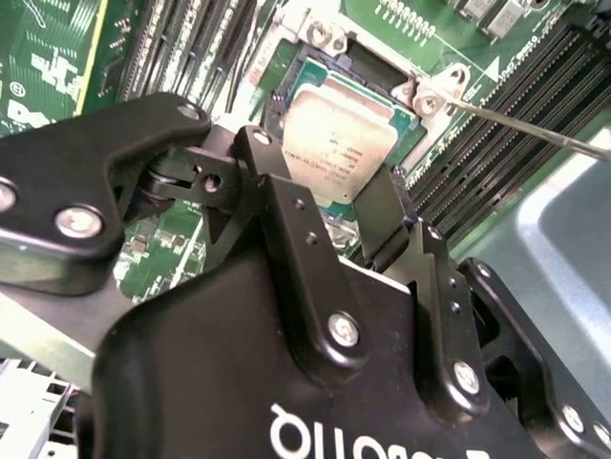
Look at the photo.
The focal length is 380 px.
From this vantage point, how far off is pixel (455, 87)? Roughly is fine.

approximately 137 millimeters

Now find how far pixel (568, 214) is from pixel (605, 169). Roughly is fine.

approximately 21 millimeters

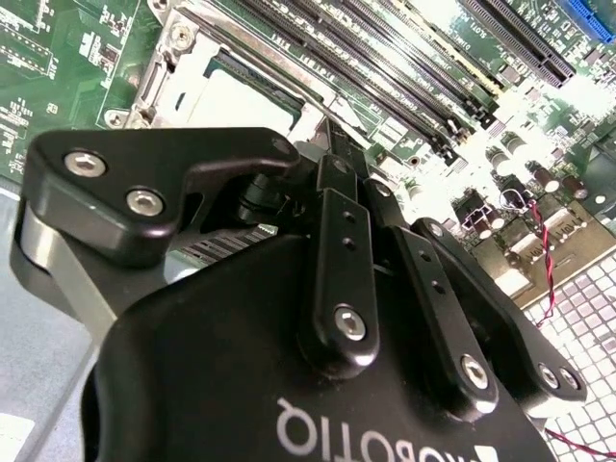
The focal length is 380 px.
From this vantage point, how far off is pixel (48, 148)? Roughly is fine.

approximately 73 millimeters

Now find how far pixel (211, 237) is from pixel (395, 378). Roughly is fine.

approximately 63 millimeters

